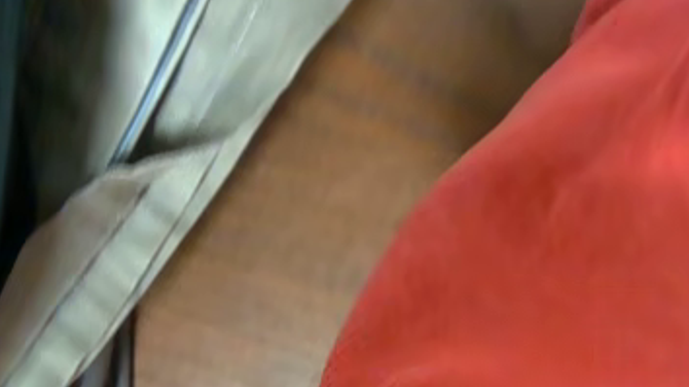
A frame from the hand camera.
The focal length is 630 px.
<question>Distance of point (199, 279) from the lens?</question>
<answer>About 21.5 centimeters from the camera.</answer>
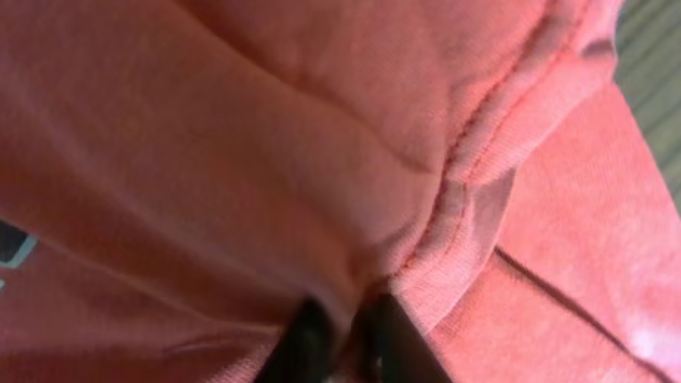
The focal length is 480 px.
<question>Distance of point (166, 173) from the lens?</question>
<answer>About 8.3 centimeters from the camera.</answer>
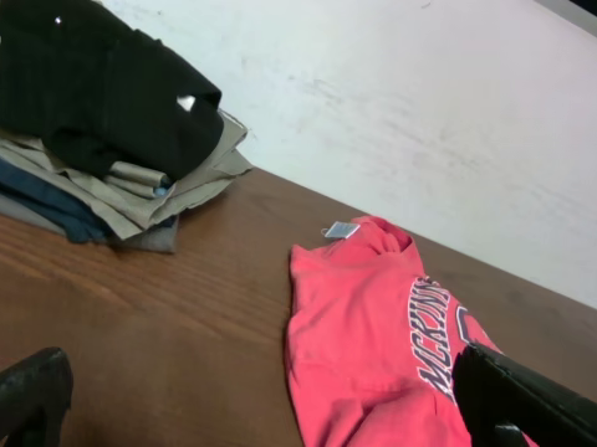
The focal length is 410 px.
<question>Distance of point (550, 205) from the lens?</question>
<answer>About 67.8 centimeters from the camera.</answer>
